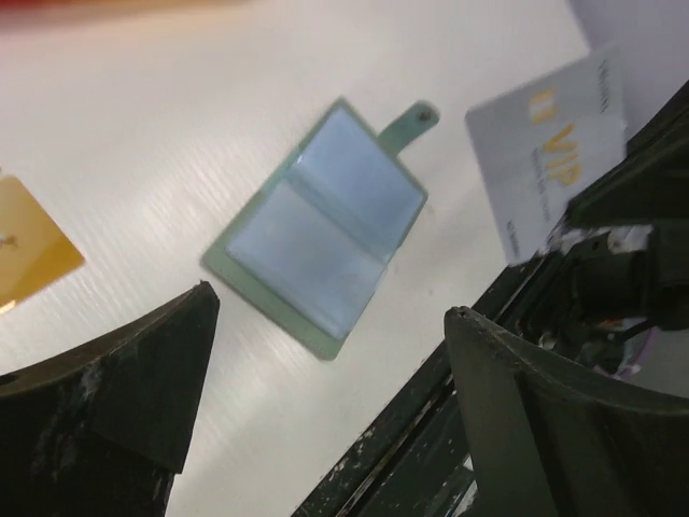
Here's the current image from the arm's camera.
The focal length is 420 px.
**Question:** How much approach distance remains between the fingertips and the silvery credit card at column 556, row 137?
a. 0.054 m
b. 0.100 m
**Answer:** a

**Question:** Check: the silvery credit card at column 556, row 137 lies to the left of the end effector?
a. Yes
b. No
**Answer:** b

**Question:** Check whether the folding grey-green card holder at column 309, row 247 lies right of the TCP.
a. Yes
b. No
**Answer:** b

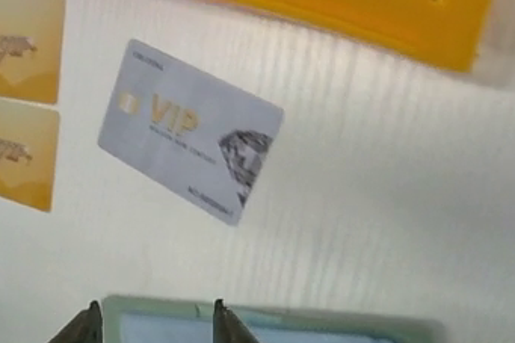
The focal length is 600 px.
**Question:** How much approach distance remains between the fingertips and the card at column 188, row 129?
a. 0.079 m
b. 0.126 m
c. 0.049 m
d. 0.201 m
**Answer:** b

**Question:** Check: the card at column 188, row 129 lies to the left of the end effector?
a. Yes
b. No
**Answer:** b

